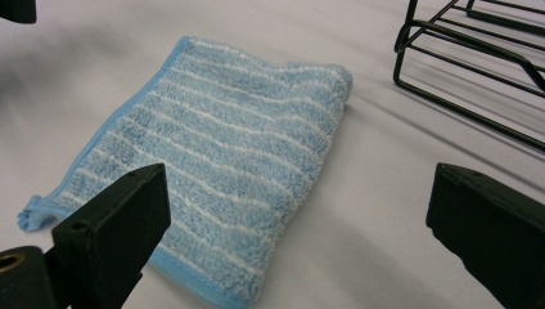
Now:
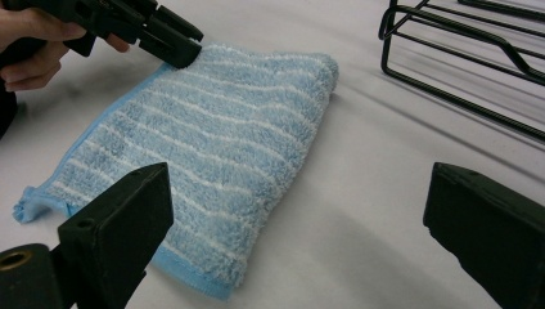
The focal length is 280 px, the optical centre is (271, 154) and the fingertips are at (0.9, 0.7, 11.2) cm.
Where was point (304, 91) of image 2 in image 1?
[321, 103]
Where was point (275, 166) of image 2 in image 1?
[293, 179]
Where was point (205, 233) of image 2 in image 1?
[222, 247]
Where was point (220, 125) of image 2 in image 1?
[234, 135]
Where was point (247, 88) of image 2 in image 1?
[263, 99]
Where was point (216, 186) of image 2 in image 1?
[232, 197]
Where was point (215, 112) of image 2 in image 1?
[228, 121]
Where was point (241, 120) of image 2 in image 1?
[255, 130]
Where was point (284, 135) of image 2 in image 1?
[301, 147]
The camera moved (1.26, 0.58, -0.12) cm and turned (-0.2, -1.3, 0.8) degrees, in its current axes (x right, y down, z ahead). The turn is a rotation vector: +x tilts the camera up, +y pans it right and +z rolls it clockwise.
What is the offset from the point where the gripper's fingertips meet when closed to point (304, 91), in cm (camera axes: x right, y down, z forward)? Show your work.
Match in image 1: (321, 103)
Lens distortion: small
Without the rotation = (321, 103) rotated by (0.2, 1.3, -0.8) degrees = (327, 101)
Shift in x = 327 - 304 = 23 px
Pixels from centre = 327 - 271 = 56 px
Depth = (focal length · move right - pixels from centre · move ahead) / shift = (280 · 1.26 - 56 · (-0.12)) / 23 = (352.8 - (-6.72)) / 23 = 359.52 / 23 = 15.6 cm
Right of the camera = (x - centre x) · depth / focal length = (304 - 271) · 15.6 / 280 = 1.8 cm
Down from the camera = (y - centre y) · depth / focal length = (91 - 154) · 15.6 / 280 = -3.5 cm
Offset = (right, down, depth) - fingertips = (1.8, -3.5, 15.6) - (0.9, 0.7, 11.2) = (0.9, -4.2, 4.4) cm
Between the fingers? no
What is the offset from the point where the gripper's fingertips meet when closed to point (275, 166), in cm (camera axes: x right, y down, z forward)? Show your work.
Match in image 1: (293, 179)
Lens distortion: small
Without the rotation = (293, 179) rotated by (0.2, 1.3, -0.8) degrees = (300, 178)
Shift in x = 300 - 275 = 25 px
Pixels from centre = 300 - 271 = 29 px
Depth = (focal length · move right - pixels from centre · move ahead) / shift = (280 · 1.26 - 29 · (-0.12)) / 25 = (352.8 - (-3.48)) / 25 = 356.28 / 25 = 14.3 cm
Right of the camera = (x - centre x) · depth / focal length = (275 - 271) · 14.3 / 280 = 0.2 cm
Down from the camera = (y - centre y) · depth / focal length = (166 - 154) · 14.3 / 280 = 0.6 cm
Offset = (right, down, depth) - fingertips = (0.2, 0.6, 14.3) - (0.9, 0.7, 11.2) = (-0.7, -0.1, 3.1) cm
Between the fingers? no
